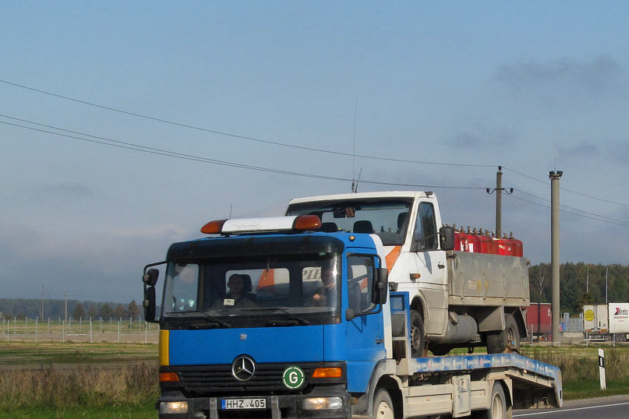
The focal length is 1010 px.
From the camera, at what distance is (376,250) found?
12863mm

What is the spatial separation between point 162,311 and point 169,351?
19.6 inches

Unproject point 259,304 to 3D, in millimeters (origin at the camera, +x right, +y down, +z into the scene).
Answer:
(-654, 1128, 11944)

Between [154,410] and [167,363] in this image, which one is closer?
[167,363]

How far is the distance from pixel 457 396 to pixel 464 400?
0.87ft

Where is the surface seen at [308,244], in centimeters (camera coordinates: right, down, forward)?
(-7, 41, 1197)

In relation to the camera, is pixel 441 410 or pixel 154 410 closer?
pixel 441 410

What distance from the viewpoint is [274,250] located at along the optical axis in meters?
12.0

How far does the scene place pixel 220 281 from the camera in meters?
12.2

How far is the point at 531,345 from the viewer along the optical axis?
68.2 m

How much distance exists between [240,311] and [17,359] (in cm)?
4062

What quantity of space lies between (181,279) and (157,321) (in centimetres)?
60

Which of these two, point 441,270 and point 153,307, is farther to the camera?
point 441,270

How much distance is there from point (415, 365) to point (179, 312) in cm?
329

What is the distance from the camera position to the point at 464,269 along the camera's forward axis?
16477 millimetres

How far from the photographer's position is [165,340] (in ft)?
40.4

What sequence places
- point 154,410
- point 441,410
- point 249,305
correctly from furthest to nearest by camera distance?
point 154,410 → point 441,410 → point 249,305

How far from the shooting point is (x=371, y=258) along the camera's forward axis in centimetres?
1256

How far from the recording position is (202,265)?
483 inches

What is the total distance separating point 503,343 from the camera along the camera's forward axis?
1808 centimetres

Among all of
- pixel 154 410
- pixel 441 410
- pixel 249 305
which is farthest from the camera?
pixel 154 410

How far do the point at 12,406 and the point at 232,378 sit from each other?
8.98m

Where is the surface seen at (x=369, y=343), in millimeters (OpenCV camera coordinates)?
(669, 1634, 12379)
